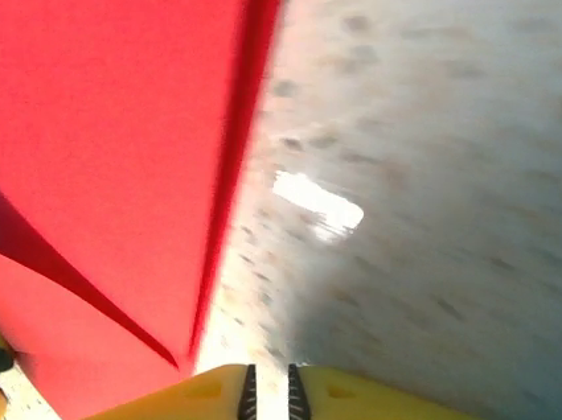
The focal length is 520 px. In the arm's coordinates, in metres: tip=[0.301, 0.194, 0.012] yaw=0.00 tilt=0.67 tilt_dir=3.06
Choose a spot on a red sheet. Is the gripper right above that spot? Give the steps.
Red sheet: pixel (111, 0)
Spot straight below the gripper: (291, 373)
Gap right in the image ≈ -0.039 m
Gap up in the image ≈ 0.065 m
Image right, in the arm's axes = (cos(yaw), sin(yaw)) = (cos(0.00), sin(0.00)) = (1.000, 0.000)
Image up, in the arm's axes = (-sin(yaw), cos(yaw)) = (0.000, 1.000)
Move = gap right * image right + gap up * image up = -0.039 * (1.000, 0.000) + 0.065 * (0.000, 1.000) = (-0.039, 0.065) m
Goal = tip + move = (0.301, 0.194) + (-0.039, 0.065) = (0.262, 0.259) m
Length of the move = sqrt((-0.039)^2 + 0.065^2) = 0.076 m
Lined up (within 0.02 m)? 0.076 >= 0.02, so no
